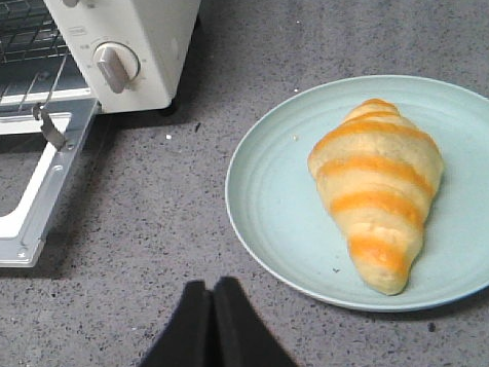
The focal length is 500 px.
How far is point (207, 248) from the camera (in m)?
0.354
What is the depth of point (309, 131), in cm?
40.2
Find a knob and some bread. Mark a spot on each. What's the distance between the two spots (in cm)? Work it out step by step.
Knob: pixel (118, 65), depth ~ 38.9 cm
Bread: pixel (376, 166), depth ~ 30.7 cm
Difference in the image plane ~ 19.1 cm
Depth difference = 38.9 - 30.7 = 8.2 cm
Distance = sqrt(difference in the image plane**2 + depth difference**2) = sqrt(19.1**2 + 8.2**2) = 20.8 cm
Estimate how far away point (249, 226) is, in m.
0.344
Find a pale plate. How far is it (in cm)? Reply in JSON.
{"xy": [484, 224], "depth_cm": 31.1}
